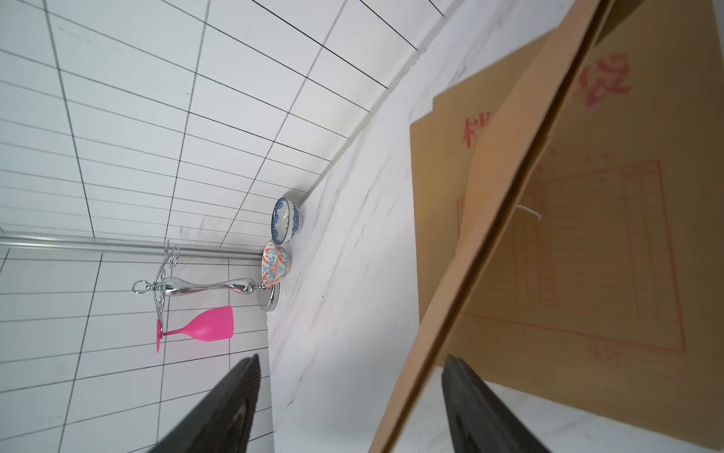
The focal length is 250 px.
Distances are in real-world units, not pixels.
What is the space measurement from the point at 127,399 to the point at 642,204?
98.5 cm

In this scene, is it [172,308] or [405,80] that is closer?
[405,80]

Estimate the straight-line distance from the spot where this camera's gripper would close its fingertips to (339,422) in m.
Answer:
0.494

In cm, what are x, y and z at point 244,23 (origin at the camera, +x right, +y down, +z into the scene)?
(-15.1, -26.5, 35.4)

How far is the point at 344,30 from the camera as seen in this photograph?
1.274ft

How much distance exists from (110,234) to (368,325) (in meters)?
0.754

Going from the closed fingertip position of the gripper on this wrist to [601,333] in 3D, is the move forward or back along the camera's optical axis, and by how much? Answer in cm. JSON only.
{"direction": "forward", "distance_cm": 12.3}

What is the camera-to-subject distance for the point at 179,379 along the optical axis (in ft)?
2.280

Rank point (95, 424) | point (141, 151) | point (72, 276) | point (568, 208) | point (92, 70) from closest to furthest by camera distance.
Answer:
point (568, 208)
point (92, 70)
point (141, 151)
point (95, 424)
point (72, 276)

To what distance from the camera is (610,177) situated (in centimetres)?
22.4

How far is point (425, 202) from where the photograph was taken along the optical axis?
1.248 ft

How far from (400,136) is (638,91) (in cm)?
28.0

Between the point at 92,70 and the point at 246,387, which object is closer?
the point at 246,387

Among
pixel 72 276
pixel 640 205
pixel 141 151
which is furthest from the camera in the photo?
pixel 72 276

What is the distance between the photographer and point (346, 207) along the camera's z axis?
1.796ft

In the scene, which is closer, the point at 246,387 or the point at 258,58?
the point at 246,387

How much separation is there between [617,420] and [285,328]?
2.200ft

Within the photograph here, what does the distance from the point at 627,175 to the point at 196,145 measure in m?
0.636

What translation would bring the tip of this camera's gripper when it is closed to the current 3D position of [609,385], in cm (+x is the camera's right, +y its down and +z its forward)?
(21.5, 7.3, 11.6)

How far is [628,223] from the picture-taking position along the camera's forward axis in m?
0.212

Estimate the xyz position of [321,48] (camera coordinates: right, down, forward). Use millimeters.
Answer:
(-48, -263, 401)

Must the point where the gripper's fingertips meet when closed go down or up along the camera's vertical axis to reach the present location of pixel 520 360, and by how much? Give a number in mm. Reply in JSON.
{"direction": "down", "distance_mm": 80}

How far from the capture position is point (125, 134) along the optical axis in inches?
18.26

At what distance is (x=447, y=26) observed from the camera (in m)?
0.389

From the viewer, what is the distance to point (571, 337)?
23.3 centimetres

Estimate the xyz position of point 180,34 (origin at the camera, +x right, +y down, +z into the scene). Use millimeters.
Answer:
(-235, -245, 346)

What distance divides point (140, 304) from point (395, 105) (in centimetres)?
84.1
